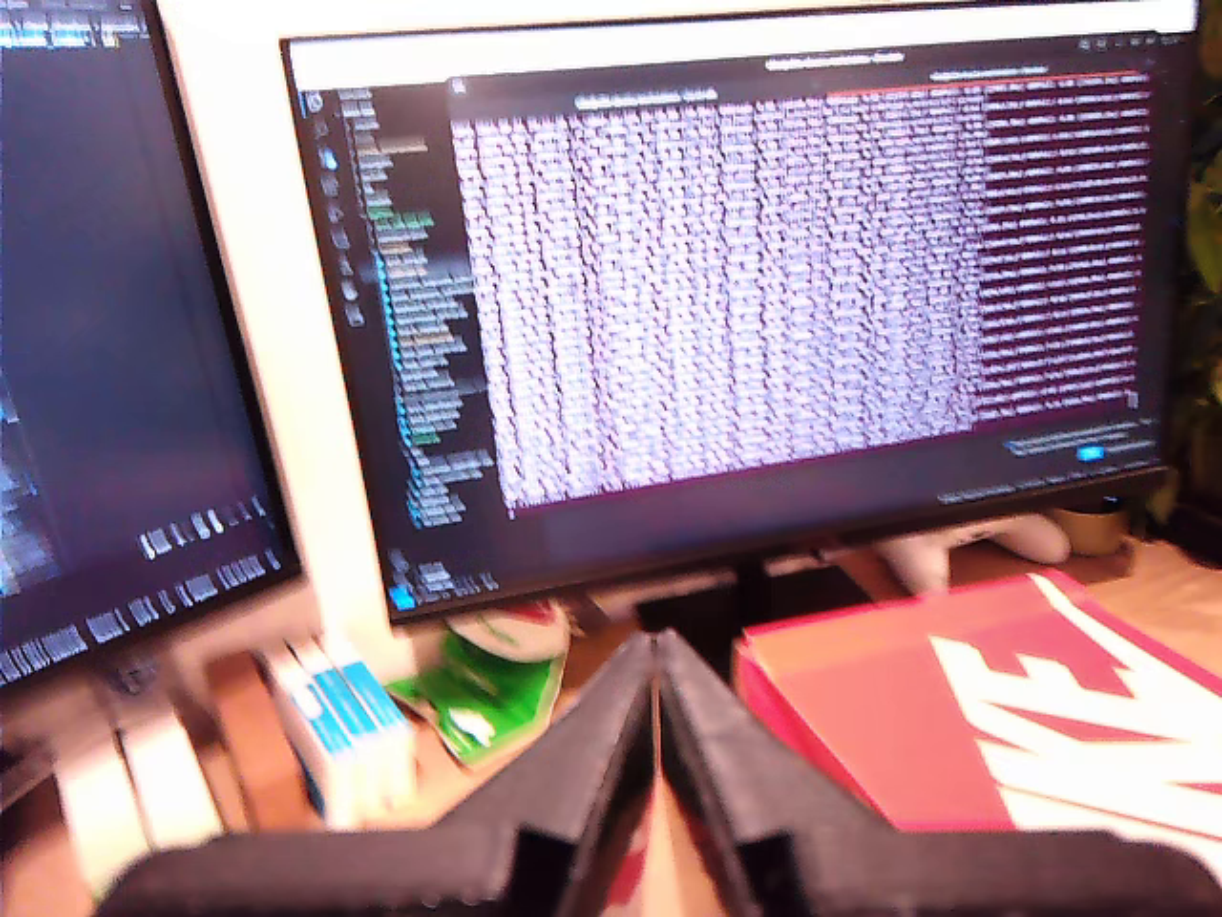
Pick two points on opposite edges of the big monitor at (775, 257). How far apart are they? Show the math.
Physical span ≈ 54.1 cm
Opposite edges: (336, 332), (1182, 188)
Span in pixels = √((1182 - 336)² + (332 - 188)²) = 858 px
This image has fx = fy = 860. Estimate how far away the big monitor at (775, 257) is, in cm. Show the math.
Depth = focal length · physical span / span in pixels = 860 · 54.1 / 858 = 54.2 cm
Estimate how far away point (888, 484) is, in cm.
57.6
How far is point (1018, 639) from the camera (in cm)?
47.0
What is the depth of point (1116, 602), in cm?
70.1
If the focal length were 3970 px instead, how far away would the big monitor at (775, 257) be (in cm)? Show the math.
Depth = focal length · physical span / span in pixels = 3970 · 54.1 / 858 = 250.3 cm
